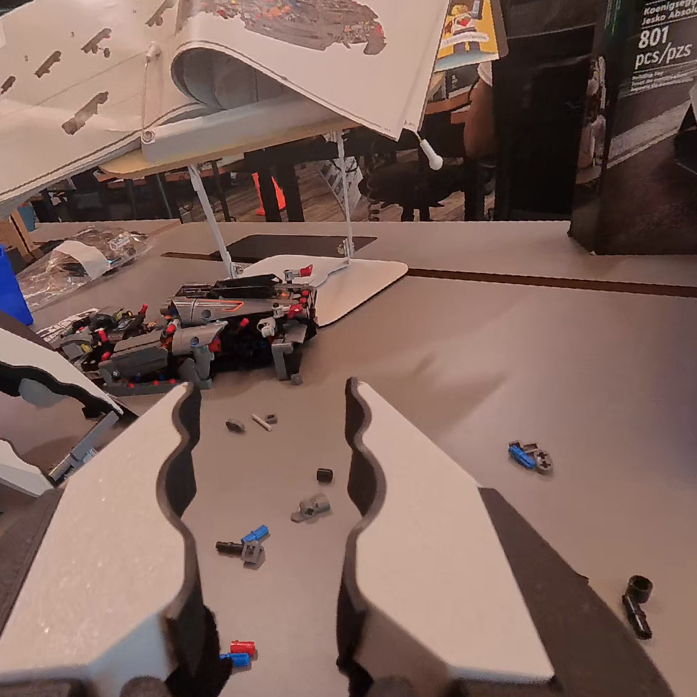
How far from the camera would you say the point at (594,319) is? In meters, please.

Roughly 0.401 meters

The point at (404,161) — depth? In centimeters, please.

Roughly 239.0 centimeters

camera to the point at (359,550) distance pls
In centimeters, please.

Roughly 7.5 centimeters

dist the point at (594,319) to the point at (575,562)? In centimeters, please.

Roughly 23.4 centimeters

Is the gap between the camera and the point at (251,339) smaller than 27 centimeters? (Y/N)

N

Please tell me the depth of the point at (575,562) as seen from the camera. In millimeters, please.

Roughly 210 millimeters

